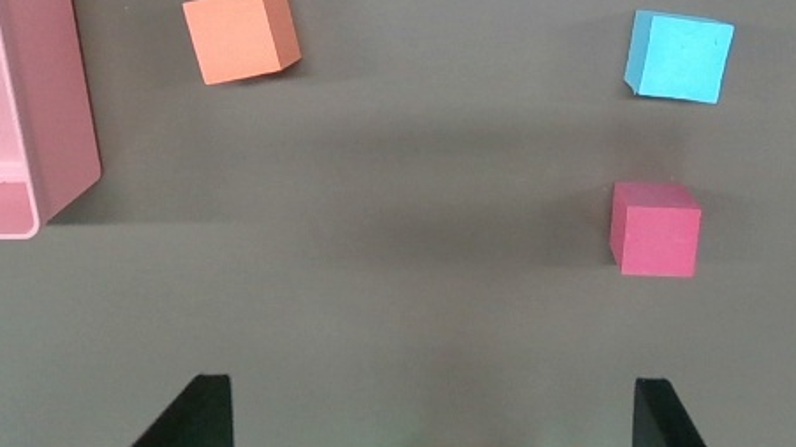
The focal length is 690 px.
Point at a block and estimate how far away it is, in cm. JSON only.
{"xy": [245, 39], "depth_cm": 49.9}
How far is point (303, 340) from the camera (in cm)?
63.0
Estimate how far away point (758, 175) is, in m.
0.583
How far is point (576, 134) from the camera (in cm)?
57.6
